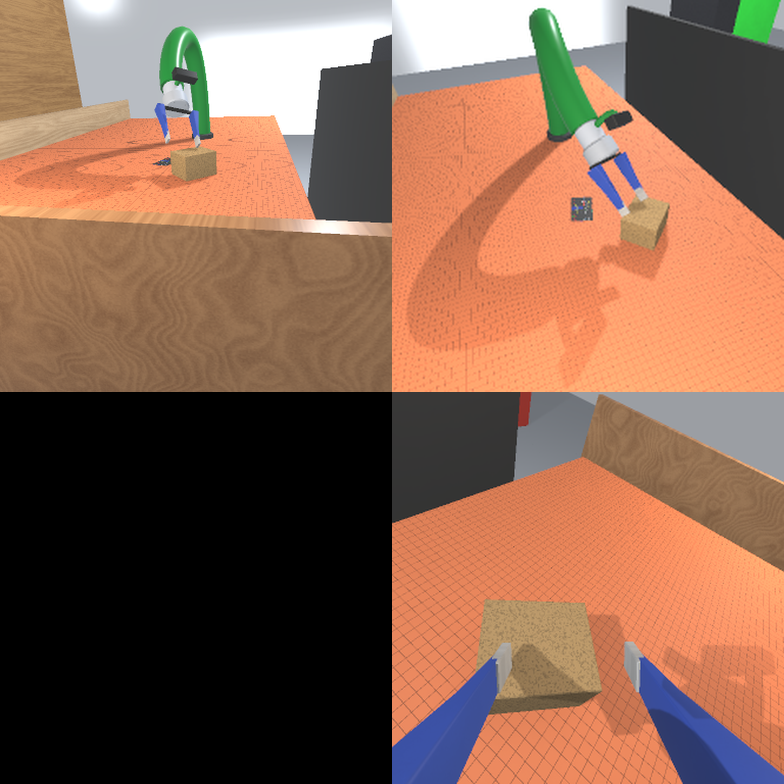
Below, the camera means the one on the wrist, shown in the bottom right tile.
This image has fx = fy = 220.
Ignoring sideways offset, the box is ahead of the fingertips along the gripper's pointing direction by 0.014 metres.
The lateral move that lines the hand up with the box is 0.021 metres left.
